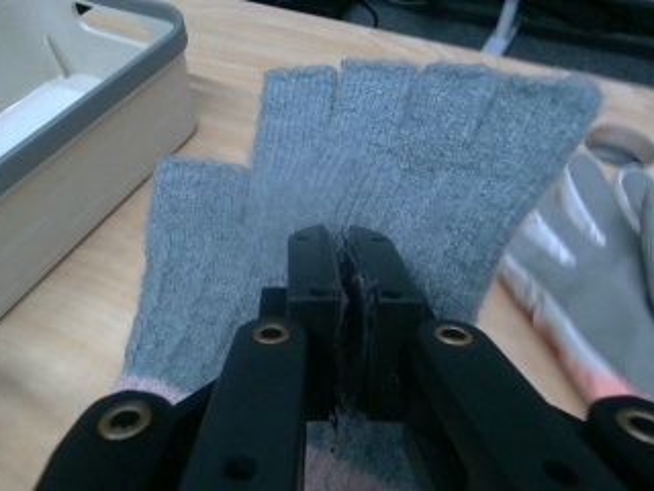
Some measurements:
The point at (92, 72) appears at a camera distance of 393 mm.
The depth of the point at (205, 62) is 421 mm.
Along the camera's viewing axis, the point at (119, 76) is 254 mm out.
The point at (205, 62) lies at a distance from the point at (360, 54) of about 150 mm.
